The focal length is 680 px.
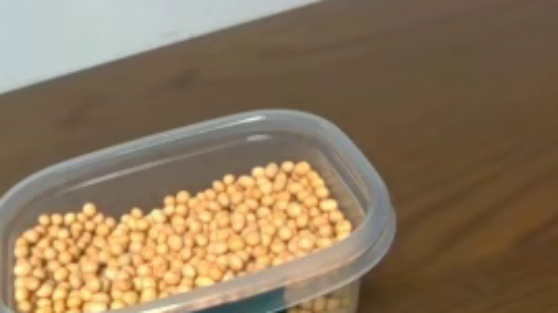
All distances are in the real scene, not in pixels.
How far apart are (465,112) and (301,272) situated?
0.803ft

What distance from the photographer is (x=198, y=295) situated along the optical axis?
0.224 metres

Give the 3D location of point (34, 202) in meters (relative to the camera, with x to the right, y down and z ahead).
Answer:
(-0.111, 0.020, 0.294)

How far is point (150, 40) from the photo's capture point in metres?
0.600

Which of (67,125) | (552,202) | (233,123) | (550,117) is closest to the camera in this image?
(233,123)

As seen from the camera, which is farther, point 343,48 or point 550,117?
point 343,48

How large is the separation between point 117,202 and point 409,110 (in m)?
0.218

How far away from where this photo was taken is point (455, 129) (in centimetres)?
43.0

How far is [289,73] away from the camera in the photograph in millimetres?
523

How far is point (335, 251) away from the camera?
236 mm

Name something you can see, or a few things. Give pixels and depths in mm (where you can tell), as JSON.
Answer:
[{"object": "clear tub", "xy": [366, 237]}, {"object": "beans", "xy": [175, 241], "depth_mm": 279}]

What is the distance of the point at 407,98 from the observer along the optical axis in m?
0.469

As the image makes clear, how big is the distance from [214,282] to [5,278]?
0.088m

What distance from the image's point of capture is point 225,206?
30.0 cm

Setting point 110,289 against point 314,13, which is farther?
point 314,13

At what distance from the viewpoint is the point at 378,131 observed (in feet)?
1.438

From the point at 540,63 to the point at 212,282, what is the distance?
33.2 cm

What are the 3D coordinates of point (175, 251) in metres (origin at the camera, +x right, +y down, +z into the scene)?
(-0.042, 0.039, 0.272)
